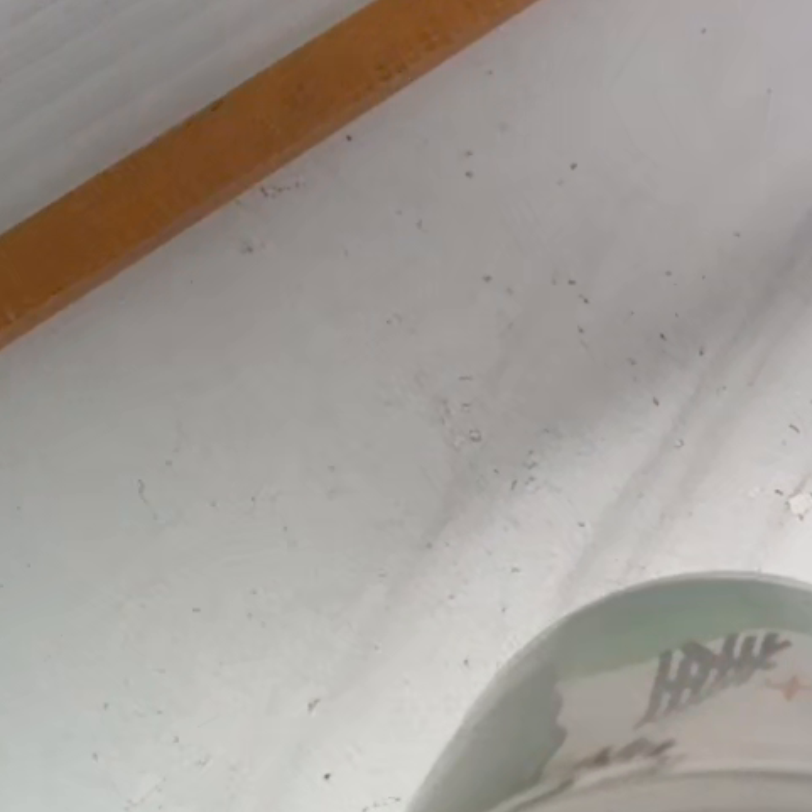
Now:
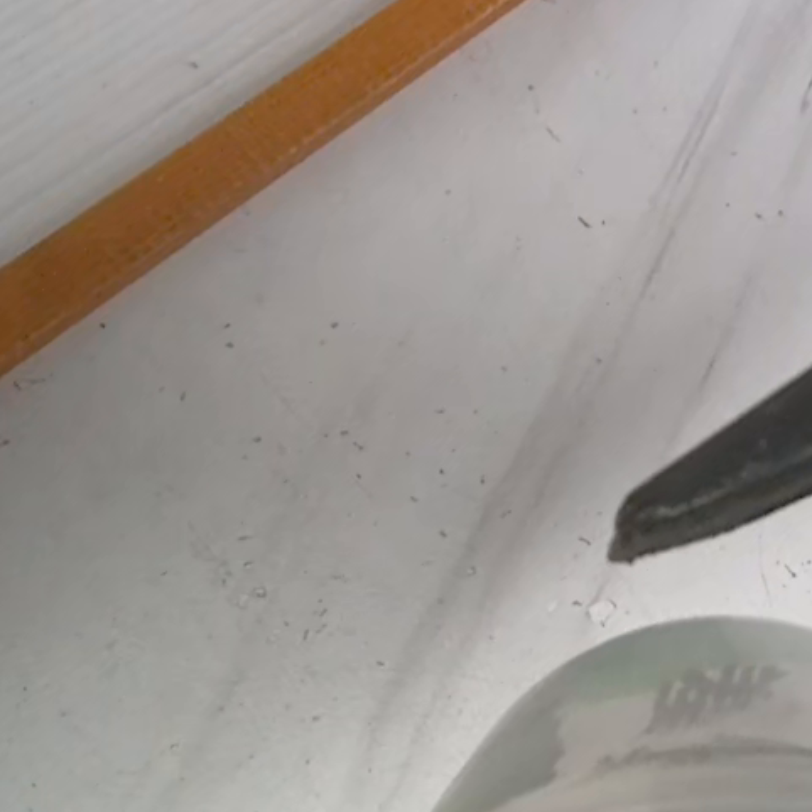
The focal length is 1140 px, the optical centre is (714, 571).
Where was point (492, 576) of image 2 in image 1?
[700, 451]
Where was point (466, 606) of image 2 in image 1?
[671, 478]
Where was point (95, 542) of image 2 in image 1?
[326, 364]
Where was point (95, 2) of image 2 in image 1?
out of view
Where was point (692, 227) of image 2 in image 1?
out of view
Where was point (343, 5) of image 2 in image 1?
out of view
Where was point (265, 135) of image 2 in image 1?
out of view
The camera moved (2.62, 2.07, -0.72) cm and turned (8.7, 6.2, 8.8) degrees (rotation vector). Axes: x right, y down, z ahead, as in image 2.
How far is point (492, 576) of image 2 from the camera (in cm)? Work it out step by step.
Match in image 1: (700, 451)
Lens distortion: small
Without the rotation = (700, 451) rotated by (-8.7, -6.2, -8.8) degrees = (572, 637)
Parallax in x = 572 - 492 = 80 px
Pixels from centre = 572 - 714 = -142 px
Depth = (focal length · move right - pixels from centre · move ahead) / parallax = (1140 · 2.62 - (-142) · (-0.72)) / 80 = (2986.8 - 102.24) / 80 = 2884.56 / 80 = 36.1 cm
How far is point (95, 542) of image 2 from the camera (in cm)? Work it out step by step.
Match in image 1: (326, 364)
Lens distortion: small, but non-square pixels can throw off triangulation
Depth by eye ≈ 31.8 cm
